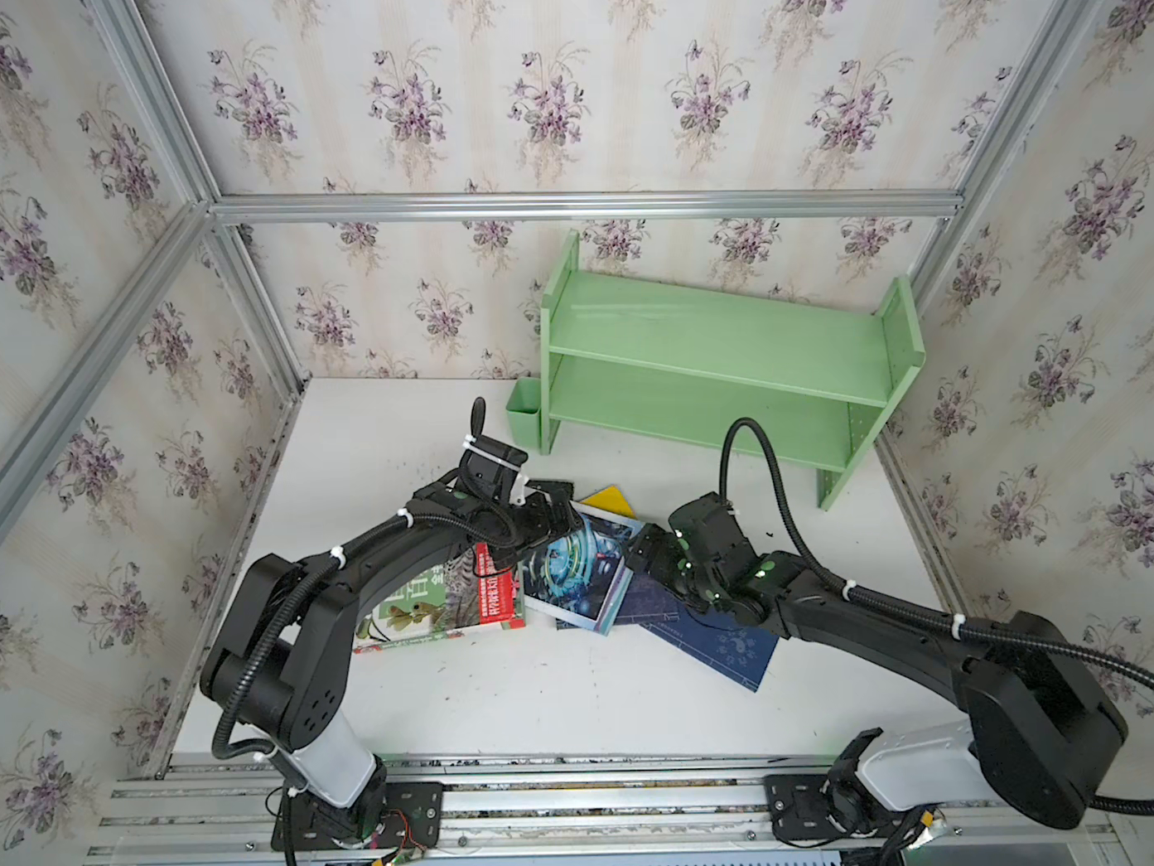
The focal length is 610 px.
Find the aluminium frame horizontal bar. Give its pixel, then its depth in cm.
(465, 206), 101.8 cm
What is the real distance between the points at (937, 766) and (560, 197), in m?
0.903
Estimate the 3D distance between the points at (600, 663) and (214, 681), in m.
0.532
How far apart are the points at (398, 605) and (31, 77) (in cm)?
75.7
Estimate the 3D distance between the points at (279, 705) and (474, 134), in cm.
85.4
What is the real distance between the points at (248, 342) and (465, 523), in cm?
72.2
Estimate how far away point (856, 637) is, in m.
0.541
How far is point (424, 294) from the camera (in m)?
1.154
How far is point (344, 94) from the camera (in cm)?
90.6
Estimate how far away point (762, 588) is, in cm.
62.0
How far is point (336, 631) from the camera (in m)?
0.450
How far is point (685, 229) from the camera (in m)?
1.074
